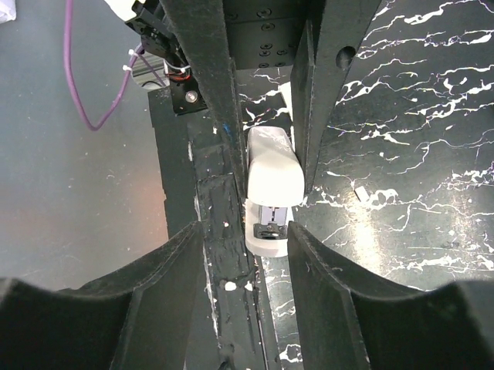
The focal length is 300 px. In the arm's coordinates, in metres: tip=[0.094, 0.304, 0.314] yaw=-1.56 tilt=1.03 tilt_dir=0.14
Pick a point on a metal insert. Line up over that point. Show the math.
Metal insert: at (268, 228)
Going straight down, the gripper lands at: (252, 229)
Gap right in the image ≈ 0.010 m
Gap up in the image ≈ 0.000 m
Image right, in the arm's axes = (cos(yaw), sin(yaw)) = (cos(-1.56), sin(-1.56)) = (0.011, -1.000)
Image up, in the arm's axes = (-sin(yaw), cos(yaw)) = (1.000, 0.011)
Move = gap right × image right + gap up × image up = 0.010 × (0.011, -1.000) + 0.000 × (1.000, 0.011) = (0.000, -0.010) m
New position = tip + move = (0.094, 0.304) + (0.000, -0.010) = (0.094, 0.294) m
Length of the move = √(0.000² + (-0.010)²) = 0.010 m
Lined up to begin with (within 0.02 m)? 0.010 < 0.02, so yes
